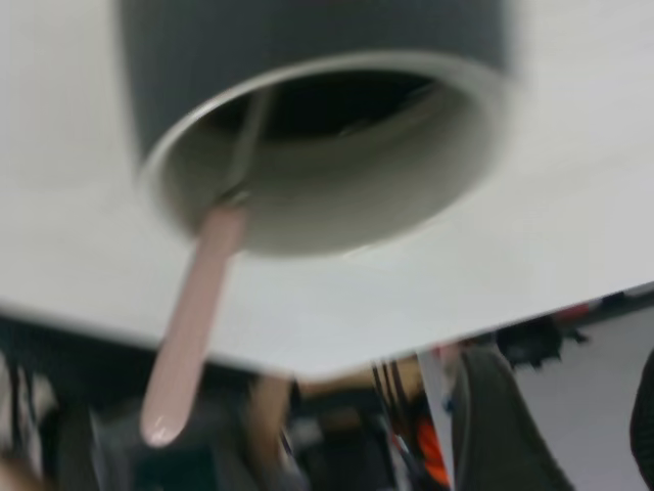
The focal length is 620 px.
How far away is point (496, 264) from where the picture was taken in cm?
50.3

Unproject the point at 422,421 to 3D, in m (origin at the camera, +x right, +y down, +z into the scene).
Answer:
(0.476, 0.907, 3.374)

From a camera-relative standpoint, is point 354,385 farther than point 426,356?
Yes

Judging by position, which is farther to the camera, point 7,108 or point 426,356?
point 426,356

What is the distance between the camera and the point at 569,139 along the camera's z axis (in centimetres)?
34.6

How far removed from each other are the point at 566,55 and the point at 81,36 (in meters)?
0.199

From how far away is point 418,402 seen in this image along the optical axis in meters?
3.407

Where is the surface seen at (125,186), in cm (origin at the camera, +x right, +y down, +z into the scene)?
(-10.2, -3.2, 30.7)

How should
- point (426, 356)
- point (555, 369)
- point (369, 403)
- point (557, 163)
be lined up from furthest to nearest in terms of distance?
1. point (369, 403)
2. point (426, 356)
3. point (555, 369)
4. point (557, 163)

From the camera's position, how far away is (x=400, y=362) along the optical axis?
10.862 ft

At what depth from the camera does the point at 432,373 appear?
1616 mm

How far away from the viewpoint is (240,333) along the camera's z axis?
21.30 inches

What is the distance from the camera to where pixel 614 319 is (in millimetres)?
1409

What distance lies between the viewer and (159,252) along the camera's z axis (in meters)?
0.378

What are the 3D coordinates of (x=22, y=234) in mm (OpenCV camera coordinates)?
(-163, -10, 332)

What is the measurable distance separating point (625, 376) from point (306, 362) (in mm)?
1002

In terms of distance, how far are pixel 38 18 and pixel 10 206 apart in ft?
0.414

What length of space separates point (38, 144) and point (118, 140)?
32 mm

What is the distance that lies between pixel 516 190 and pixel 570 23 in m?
0.145

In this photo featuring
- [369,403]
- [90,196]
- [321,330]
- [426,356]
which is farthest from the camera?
[369,403]

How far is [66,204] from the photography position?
1.026 ft

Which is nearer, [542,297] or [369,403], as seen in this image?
[542,297]

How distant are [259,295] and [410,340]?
9.41 inches
